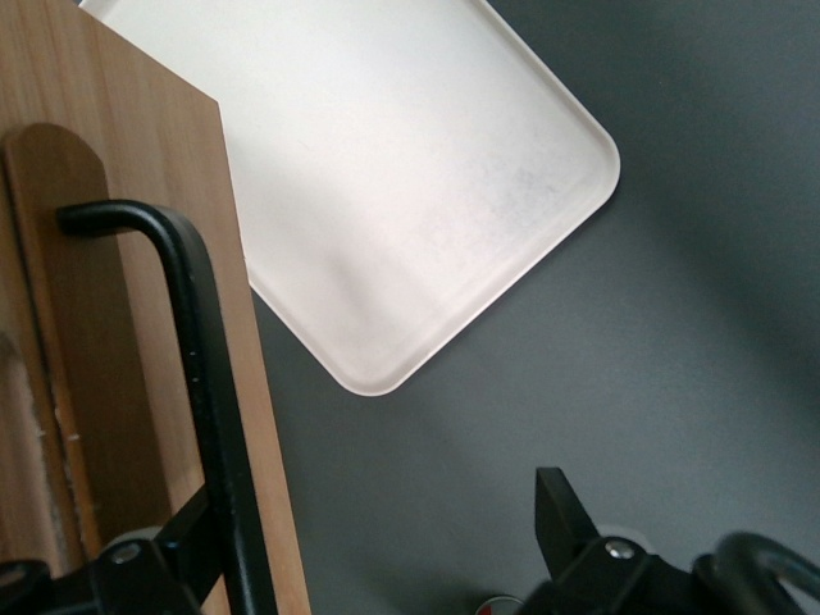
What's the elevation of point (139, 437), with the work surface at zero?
253 millimeters

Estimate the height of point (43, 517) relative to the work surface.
283 millimeters

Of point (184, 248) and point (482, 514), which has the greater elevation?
point (184, 248)

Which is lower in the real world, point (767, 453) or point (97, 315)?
point (767, 453)

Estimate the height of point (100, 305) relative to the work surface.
256 millimeters

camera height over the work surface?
379 millimeters

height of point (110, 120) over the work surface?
233 millimeters

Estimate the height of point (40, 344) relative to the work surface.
274 millimeters

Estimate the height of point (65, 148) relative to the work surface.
254 millimeters

